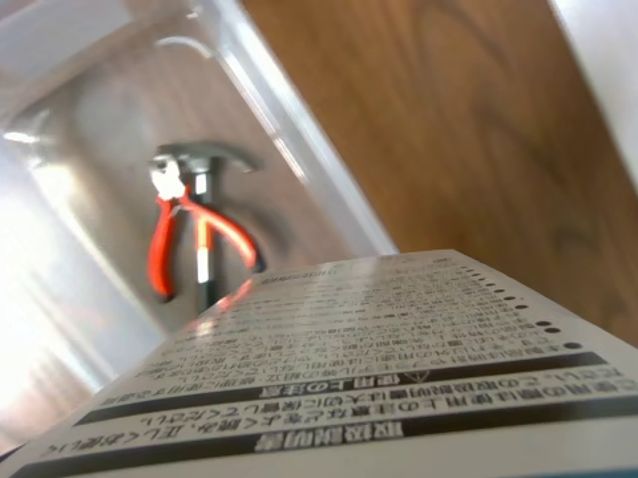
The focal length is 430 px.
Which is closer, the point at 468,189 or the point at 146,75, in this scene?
the point at 146,75

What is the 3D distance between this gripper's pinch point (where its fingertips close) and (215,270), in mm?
265

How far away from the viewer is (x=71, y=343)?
1.103 ft

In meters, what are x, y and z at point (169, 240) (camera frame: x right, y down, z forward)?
(-0.114, 0.001, 0.337)

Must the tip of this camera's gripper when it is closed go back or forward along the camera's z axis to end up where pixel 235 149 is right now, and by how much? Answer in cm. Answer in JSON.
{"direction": "forward", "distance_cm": 24.3}

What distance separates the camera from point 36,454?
61 mm

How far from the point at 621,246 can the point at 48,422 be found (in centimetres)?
52.1

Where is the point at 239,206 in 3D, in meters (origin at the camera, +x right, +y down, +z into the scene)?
(-0.061, -0.026, 0.343)

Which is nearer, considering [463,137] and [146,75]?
[146,75]

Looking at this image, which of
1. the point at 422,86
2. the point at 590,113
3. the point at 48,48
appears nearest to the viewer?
the point at 48,48

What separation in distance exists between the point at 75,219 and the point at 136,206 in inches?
1.72

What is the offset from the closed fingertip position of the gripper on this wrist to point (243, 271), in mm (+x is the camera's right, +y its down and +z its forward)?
(-64, -8, 254)

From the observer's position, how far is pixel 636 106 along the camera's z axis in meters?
0.38

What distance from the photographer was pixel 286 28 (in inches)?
13.10

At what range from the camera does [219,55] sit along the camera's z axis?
328 mm

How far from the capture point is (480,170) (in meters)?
0.37

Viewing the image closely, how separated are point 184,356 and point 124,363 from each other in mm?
280

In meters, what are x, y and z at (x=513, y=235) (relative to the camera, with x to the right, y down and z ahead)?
(0.177, -0.003, 0.381)

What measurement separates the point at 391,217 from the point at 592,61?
232 mm

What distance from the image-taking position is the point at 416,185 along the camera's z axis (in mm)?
363

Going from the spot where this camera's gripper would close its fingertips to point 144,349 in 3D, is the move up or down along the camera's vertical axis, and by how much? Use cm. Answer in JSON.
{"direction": "down", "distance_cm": 5.2}

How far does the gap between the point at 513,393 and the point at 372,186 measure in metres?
0.30

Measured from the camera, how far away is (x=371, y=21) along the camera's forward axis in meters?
0.34

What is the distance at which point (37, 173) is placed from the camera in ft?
1.05

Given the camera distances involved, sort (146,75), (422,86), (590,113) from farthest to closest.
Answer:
(590,113), (422,86), (146,75)

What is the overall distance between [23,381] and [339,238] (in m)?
0.26

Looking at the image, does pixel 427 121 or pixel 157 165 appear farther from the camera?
pixel 427 121
